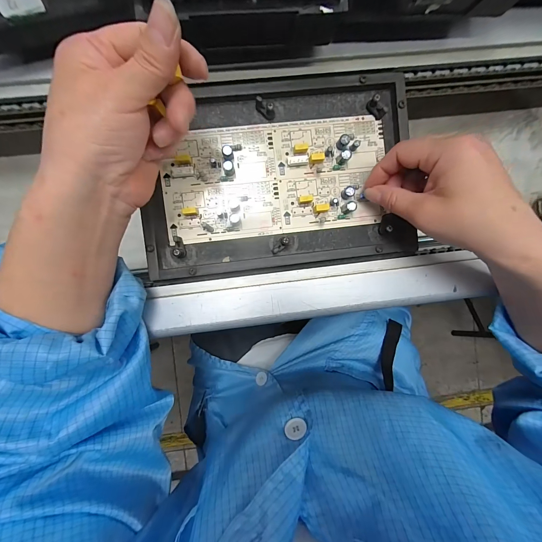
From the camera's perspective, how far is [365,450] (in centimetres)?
21.7

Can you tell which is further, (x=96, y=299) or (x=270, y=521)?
(x=96, y=299)

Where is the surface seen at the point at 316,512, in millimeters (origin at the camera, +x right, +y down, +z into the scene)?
(33, 177, 190)

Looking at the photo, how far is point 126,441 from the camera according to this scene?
21.9 centimetres

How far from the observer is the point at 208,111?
0.803 ft

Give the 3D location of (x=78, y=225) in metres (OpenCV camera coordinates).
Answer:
(-0.120, -0.029, 0.162)

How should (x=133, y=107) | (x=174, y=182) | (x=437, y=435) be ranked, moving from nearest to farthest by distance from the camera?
1. (x=133, y=107)
2. (x=437, y=435)
3. (x=174, y=182)

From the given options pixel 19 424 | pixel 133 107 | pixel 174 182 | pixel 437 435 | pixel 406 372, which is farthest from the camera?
pixel 406 372

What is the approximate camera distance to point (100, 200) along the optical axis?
6.40 inches

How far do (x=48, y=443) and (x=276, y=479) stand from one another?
152 millimetres

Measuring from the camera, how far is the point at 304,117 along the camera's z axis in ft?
0.819

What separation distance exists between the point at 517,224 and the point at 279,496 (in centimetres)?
23.8

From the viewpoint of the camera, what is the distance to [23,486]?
177mm

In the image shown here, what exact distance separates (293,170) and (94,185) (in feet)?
0.545

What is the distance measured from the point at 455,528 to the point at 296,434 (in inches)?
4.51

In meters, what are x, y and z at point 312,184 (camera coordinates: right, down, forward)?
(0.041, -0.084, 0.253)

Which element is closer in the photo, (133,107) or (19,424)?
(133,107)

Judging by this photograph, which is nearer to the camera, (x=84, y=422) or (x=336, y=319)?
(x=84, y=422)

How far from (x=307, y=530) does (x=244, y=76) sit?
1.203ft

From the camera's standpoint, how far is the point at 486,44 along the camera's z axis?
24.6cm

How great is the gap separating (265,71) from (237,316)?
0.753 ft

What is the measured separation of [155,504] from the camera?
9.46 inches

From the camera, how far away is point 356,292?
0.250 m
